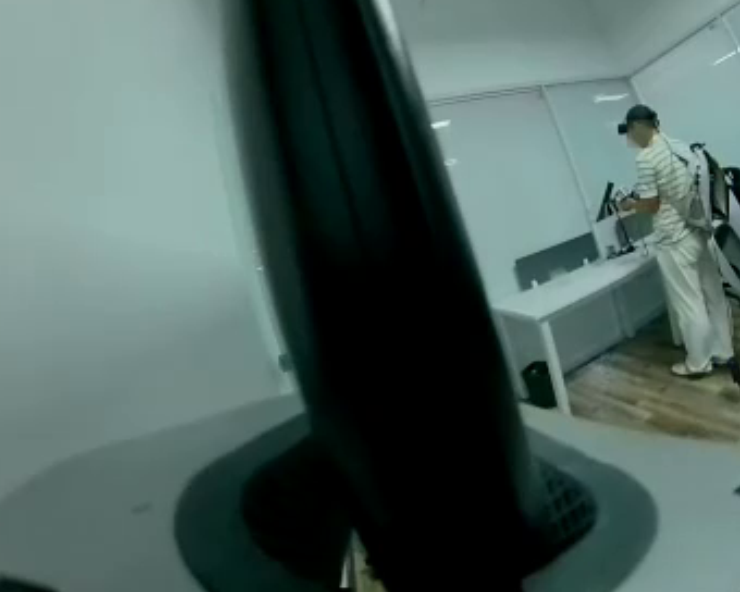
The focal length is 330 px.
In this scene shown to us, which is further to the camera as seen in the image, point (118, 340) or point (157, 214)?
point (157, 214)

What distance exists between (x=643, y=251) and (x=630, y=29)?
7.171ft

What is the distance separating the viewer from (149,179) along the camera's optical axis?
2.330ft

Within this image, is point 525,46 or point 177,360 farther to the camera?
point 525,46

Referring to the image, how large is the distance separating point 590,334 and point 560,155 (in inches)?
58.20

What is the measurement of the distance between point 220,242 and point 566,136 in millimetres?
2592

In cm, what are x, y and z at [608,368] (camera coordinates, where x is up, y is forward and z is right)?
(-61.7, 209.3, 173.5)

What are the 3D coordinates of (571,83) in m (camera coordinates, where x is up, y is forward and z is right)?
(1.781, 2.098, 1.712)

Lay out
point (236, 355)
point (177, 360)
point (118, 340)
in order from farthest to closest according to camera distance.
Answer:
point (236, 355) → point (177, 360) → point (118, 340)

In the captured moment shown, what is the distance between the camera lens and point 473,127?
2105 mm

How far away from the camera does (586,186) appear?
2191mm

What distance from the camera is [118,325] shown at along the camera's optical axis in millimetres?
531

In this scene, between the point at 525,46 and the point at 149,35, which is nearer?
the point at 149,35

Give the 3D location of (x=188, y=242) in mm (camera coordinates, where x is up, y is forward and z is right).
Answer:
(133, 871, -511)

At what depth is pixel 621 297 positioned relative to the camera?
2.300 m

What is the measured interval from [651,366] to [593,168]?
1628 millimetres

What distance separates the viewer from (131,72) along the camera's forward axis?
63.1 cm

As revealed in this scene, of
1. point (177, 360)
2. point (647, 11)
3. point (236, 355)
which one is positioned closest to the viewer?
point (177, 360)

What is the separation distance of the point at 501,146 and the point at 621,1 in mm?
2080

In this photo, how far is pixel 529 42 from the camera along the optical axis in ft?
6.657

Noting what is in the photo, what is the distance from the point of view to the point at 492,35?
201.0 cm

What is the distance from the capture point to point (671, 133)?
2.022 meters

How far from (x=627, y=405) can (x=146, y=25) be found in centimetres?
284.2
